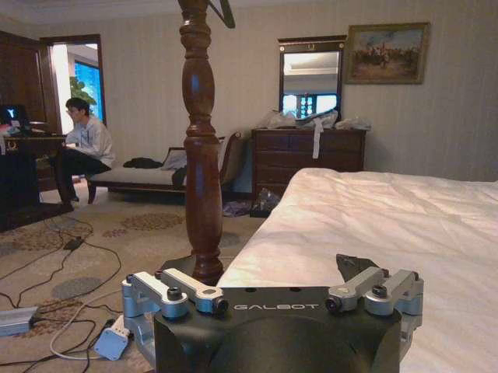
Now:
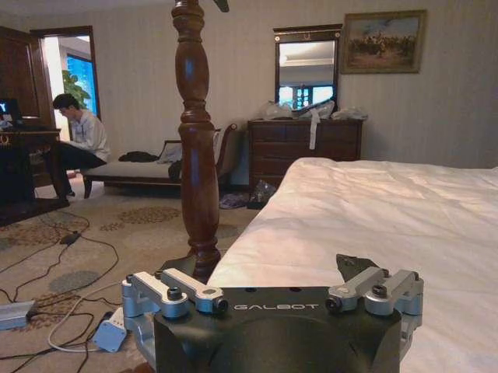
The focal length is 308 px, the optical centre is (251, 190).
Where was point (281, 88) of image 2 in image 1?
[285, 97]
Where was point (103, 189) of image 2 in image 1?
[107, 194]
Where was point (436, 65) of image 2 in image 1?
[440, 77]
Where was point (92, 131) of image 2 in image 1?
[99, 137]
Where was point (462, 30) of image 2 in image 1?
[465, 43]
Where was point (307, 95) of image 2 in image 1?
[311, 104]
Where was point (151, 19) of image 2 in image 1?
[158, 28]
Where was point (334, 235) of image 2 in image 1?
[335, 251]
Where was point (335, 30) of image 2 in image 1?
[339, 41]
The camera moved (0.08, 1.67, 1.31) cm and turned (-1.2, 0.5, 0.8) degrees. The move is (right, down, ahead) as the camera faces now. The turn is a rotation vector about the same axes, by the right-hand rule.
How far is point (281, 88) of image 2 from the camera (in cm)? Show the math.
Same point in image 1: (285, 97)
Lens distortion: small
Corrected for the turn = (285, 97) rotated by (1.2, -0.5, -0.8) degrees = (281, 90)
Disparity in y = 90 − 88 = 2 px, too small to triangulate
Estimated depth ≈ 353.4 cm
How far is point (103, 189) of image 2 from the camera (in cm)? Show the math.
Same point in image 1: (107, 194)
Lens distortion: small
Corrected for the turn = (107, 194) rotated by (1.2, -0.5, -0.8) degrees = (104, 190)
Disparity in x = 104 − 103 = 1 px, too small to triangulate
Estimated depth ≈ 399.6 cm
